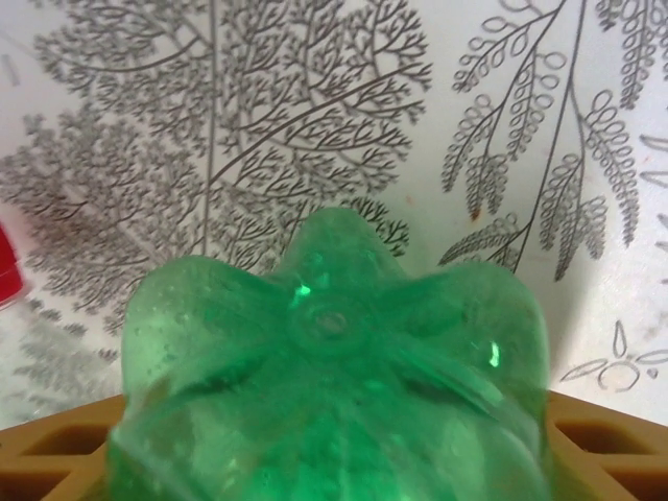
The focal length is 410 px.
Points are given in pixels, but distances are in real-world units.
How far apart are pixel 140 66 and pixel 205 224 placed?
1.38 inches

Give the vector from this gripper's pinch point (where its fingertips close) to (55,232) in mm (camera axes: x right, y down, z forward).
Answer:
(-73, -39, 12)

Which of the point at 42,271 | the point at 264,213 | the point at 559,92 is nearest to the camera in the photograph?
the point at 559,92

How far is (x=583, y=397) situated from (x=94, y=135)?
12.6 cm

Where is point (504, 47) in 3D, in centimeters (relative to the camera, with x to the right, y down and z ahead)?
(2.8, -3.3, 6.7)

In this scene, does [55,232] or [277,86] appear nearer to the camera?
[277,86]

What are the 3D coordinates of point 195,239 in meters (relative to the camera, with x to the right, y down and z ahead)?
(-0.033, -0.002, 0.098)

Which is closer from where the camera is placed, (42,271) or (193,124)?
(193,124)

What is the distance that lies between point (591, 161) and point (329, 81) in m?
0.049

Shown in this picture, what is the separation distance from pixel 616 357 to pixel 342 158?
0.073m

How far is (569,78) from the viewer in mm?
67

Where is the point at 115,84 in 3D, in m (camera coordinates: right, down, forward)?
(-0.045, -0.034, 0.084)

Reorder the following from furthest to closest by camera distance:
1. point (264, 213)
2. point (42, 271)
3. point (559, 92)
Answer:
point (42, 271)
point (264, 213)
point (559, 92)

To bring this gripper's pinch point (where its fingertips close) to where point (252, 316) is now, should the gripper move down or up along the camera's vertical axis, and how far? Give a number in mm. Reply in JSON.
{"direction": "up", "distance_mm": 23}

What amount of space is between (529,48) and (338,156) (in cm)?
3.7

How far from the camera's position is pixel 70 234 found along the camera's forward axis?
10.5 centimetres

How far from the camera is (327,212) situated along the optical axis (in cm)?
8.6

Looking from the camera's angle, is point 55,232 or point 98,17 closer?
point 98,17

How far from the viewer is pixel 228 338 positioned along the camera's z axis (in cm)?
6.7

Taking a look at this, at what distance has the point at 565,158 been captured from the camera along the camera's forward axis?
2.87 inches

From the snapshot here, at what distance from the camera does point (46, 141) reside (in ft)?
0.309

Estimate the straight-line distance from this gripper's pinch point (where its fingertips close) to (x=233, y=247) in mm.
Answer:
42

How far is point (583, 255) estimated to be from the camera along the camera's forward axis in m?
0.080

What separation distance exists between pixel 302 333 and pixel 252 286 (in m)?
0.014

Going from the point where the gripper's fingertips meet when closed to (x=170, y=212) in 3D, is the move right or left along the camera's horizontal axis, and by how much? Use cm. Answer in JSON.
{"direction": "left", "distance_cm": 3.9}

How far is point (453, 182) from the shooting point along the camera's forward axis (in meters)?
0.079

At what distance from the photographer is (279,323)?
0.068 meters
